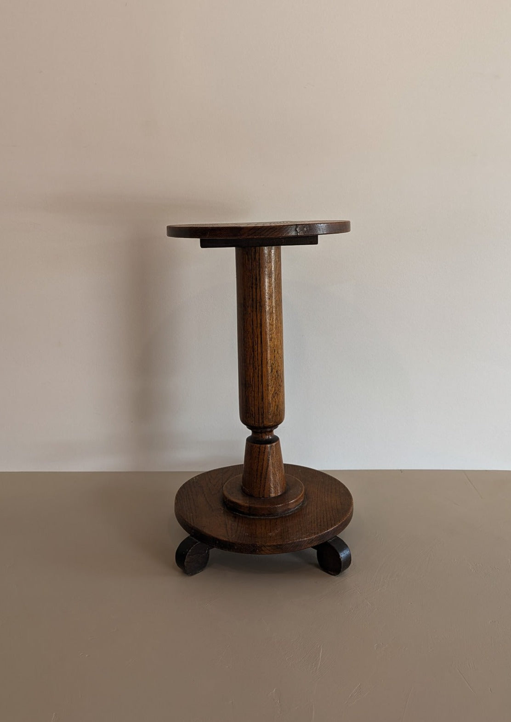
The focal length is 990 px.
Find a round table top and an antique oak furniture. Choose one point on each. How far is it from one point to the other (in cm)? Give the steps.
Round table top: at (258, 229), depth ≈ 138.1 cm
Antique oak furniture: at (262, 475), depth ≈ 154.3 cm
Difference in the image plane ≈ 36.0 cm
Depth difference = 154.3 − 138.1 = 16.2 cm
Total distance = √(difference in the image plane² + depth difference²) = √(36.0² + 16.2²) = 39.5 cm
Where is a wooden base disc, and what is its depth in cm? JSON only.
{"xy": [263, 530], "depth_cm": 147.4}
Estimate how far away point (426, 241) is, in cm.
174.1
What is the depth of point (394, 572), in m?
1.480
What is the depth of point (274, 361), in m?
1.529
